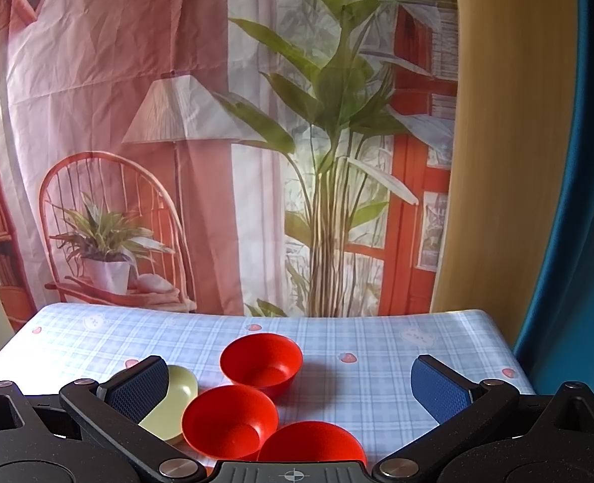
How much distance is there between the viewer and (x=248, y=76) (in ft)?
2.02

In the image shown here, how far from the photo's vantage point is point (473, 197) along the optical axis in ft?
2.13

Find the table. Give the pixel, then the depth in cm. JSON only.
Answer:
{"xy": [406, 335], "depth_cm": 64.4}

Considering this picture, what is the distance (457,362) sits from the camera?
1.851ft

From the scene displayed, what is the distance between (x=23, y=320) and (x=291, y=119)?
1033 mm

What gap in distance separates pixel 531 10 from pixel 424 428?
0.74 m

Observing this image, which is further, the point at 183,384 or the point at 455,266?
the point at 455,266

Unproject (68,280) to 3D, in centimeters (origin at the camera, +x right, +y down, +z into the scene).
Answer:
(-60.8, 9.5, 86.8)

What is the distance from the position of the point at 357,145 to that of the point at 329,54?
0.552 ft

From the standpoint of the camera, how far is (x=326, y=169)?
66.7 cm

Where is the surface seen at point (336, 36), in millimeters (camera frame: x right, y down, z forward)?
(68, -348, 570)

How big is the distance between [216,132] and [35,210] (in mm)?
545

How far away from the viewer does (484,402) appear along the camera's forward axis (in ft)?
0.25

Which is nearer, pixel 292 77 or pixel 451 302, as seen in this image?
pixel 292 77

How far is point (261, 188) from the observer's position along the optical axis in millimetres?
701

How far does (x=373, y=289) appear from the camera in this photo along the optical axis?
0.74 meters

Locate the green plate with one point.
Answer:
(175, 401)

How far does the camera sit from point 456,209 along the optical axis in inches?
25.84

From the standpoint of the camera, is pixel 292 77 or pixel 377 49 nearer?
pixel 377 49
